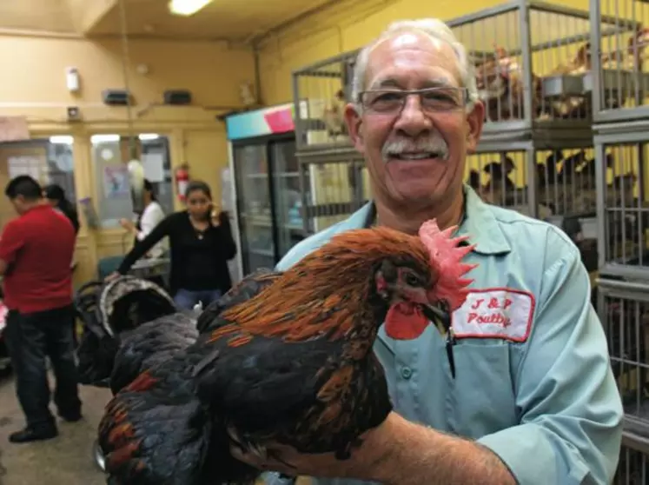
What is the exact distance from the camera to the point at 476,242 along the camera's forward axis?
1.22 m

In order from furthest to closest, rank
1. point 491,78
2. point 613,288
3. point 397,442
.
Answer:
point 491,78, point 613,288, point 397,442

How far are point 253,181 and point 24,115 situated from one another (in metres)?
2.63

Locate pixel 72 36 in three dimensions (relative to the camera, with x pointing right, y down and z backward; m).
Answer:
(-2.89, -2.36, -7.07)

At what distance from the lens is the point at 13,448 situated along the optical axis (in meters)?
4.27

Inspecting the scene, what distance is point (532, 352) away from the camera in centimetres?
110

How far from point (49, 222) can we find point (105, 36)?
3.74 metres

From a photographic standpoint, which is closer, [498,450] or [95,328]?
[498,450]

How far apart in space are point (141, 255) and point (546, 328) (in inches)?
146

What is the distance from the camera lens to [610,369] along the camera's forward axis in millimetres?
1103

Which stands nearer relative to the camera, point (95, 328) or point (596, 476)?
point (596, 476)

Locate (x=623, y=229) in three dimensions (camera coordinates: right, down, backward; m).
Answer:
(1.01, -0.05, -2.09)

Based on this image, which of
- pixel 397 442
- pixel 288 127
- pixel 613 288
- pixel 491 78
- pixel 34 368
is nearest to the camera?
pixel 397 442

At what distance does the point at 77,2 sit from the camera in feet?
22.5

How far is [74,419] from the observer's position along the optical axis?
186 inches

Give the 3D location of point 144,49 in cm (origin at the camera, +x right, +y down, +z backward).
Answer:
(-218, -234, -748)

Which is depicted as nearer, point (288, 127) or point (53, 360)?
point (53, 360)

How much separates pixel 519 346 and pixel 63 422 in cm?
445

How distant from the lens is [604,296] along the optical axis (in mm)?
2109

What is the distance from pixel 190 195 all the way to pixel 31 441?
2073 millimetres

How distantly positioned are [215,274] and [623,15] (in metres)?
3.08

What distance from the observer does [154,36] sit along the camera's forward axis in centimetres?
748

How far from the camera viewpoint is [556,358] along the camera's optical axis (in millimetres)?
1056
